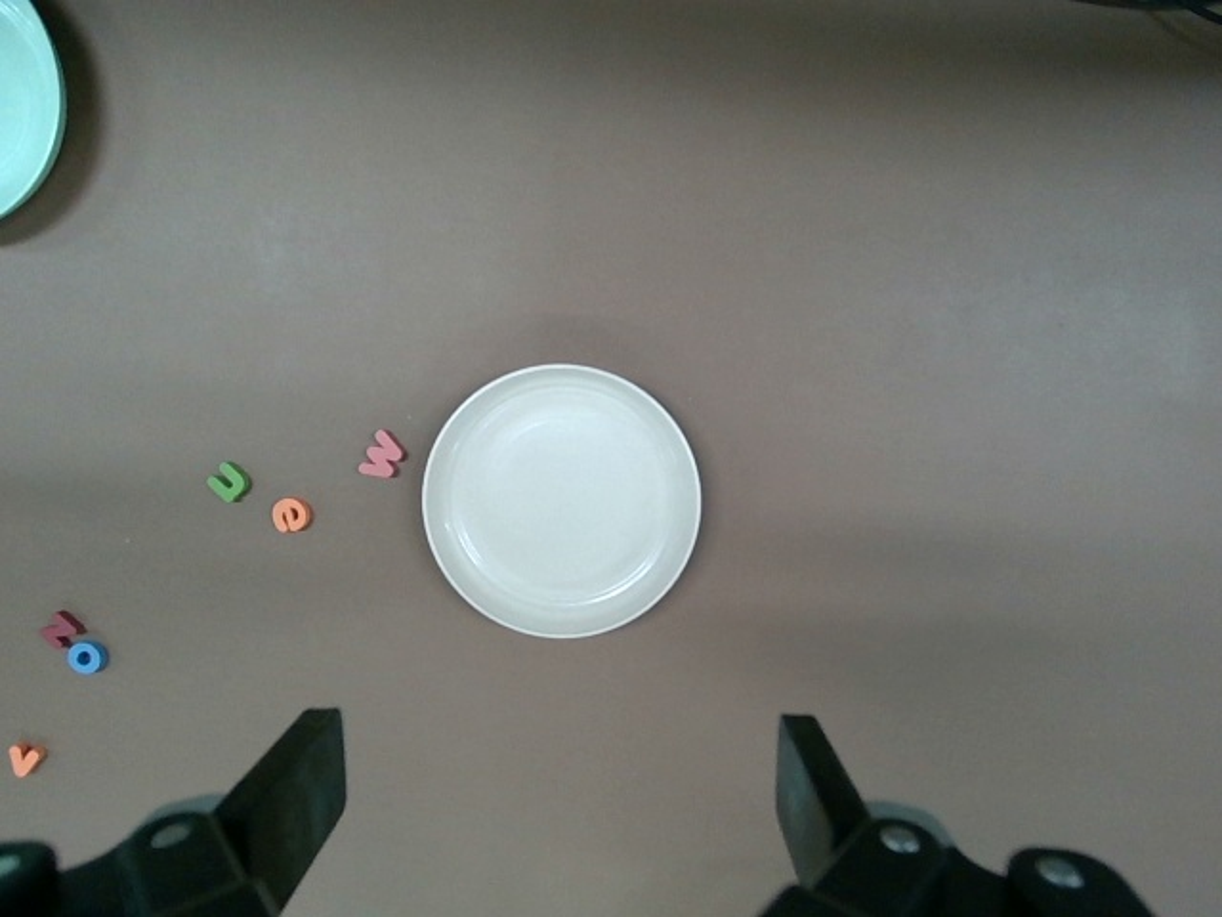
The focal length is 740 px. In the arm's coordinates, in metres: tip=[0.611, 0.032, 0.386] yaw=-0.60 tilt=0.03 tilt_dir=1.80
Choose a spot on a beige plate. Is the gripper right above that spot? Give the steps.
Beige plate: at (562, 501)
Spot straight below the gripper: (606, 491)
Error right in the picture ≈ -0.032 m
Error up in the picture ≈ -0.008 m
Picture right, in the arm's axes = (cos(yaw), sin(yaw)) = (cos(-0.60), sin(-0.60)) = (0.825, -0.565)
Picture up, in the arm's axes = (-sin(yaw), cos(yaw)) = (0.565, 0.825)
Move = error right × picture right + error up × picture up = -0.032 × (0.825, -0.565) + (-0.008) × (0.565, 0.825) = (-0.031, 0.011) m
Goal = tip + move = (0.611, 0.032) + (-0.031, 0.011) = (0.580, 0.043) m
Length of the move = √((-0.031)² + 0.011²) = 0.033 m
Lined up (within 0.02 m)? 0.033 ≥ 0.02, so no
